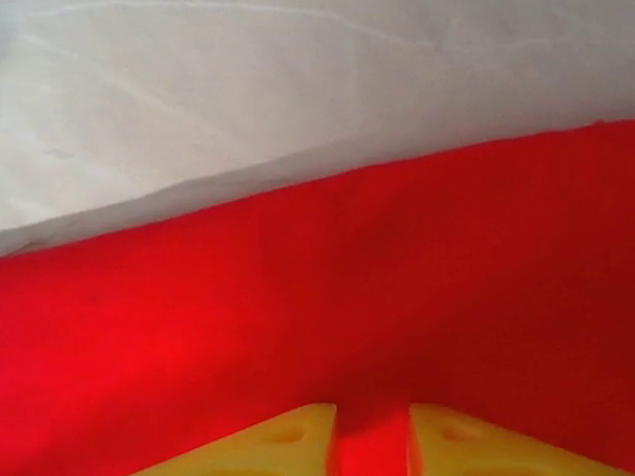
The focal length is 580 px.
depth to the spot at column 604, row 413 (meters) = 0.084
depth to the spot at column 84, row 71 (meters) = 0.098
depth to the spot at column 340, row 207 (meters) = 0.088
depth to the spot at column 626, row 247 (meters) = 0.074
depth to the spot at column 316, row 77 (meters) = 0.082
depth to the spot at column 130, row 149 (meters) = 0.101
